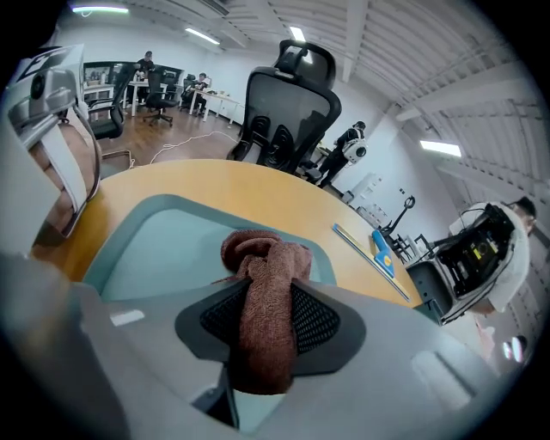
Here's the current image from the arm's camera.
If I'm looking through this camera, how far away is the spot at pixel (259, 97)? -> ~0.535 m
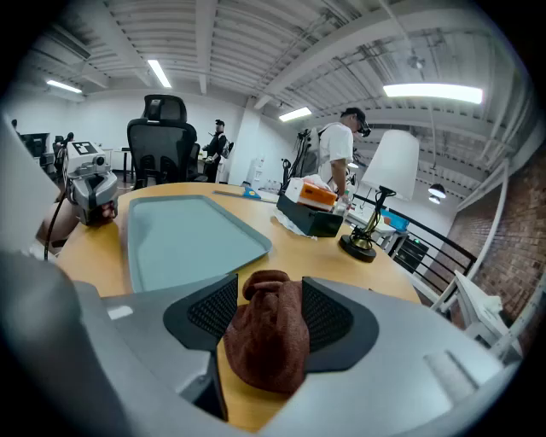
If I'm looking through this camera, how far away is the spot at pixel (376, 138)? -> ~2.836 m
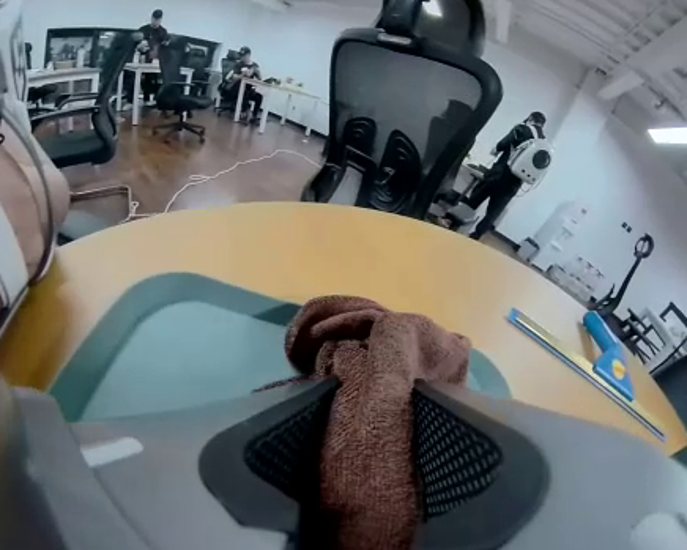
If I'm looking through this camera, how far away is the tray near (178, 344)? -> ~0.115 m
